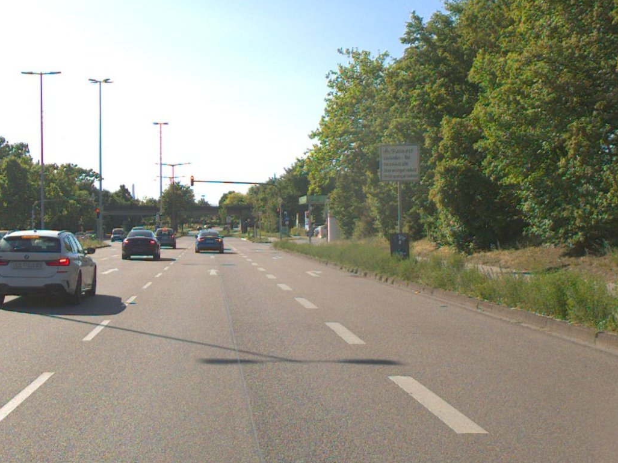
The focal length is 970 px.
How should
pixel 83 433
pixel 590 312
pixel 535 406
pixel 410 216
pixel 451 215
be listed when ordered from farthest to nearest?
pixel 410 216
pixel 451 215
pixel 590 312
pixel 535 406
pixel 83 433

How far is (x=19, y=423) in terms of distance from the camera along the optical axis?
747 cm

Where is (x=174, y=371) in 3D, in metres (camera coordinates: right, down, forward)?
(-1.43, 1.43, 10.25)

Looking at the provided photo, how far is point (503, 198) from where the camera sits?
37821mm

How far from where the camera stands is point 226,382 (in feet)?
31.6

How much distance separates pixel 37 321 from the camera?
15.2 metres

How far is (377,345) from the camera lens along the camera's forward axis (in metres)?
13.2

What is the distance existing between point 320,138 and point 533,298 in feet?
205

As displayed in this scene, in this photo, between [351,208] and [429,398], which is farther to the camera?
[351,208]

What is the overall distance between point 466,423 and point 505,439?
2.04 feet

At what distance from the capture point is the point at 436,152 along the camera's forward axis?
1610 inches

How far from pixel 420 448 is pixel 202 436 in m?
1.55

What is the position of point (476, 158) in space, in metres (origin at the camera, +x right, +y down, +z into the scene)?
(6.54, -2.72, 38.67)

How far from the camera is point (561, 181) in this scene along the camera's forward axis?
28657 mm

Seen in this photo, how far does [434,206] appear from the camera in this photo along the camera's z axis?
149ft

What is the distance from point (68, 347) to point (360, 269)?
2361 cm

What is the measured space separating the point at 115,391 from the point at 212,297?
41.1 ft

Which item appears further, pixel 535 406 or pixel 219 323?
pixel 219 323

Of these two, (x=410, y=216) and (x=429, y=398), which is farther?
(x=410, y=216)

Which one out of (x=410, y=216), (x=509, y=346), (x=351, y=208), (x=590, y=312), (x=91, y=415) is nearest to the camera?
(x=91, y=415)

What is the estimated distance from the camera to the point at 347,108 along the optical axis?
71217 millimetres

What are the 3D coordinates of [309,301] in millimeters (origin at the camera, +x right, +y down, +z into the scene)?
(4, 1422, 20675)

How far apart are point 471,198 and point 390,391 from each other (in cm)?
2879
